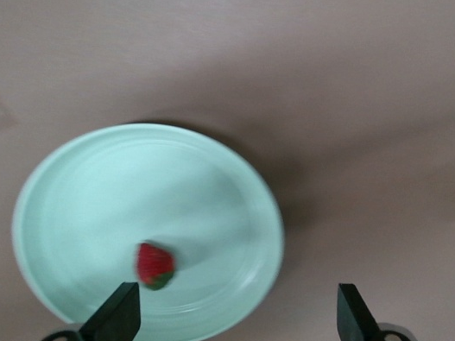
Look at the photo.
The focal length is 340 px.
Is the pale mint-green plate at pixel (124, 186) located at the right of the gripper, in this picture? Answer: Nope.
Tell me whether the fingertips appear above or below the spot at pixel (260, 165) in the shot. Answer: Below.
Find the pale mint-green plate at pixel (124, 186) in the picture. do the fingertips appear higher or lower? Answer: Lower.
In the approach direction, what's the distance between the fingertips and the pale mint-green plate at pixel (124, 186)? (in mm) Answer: 100 millimeters.
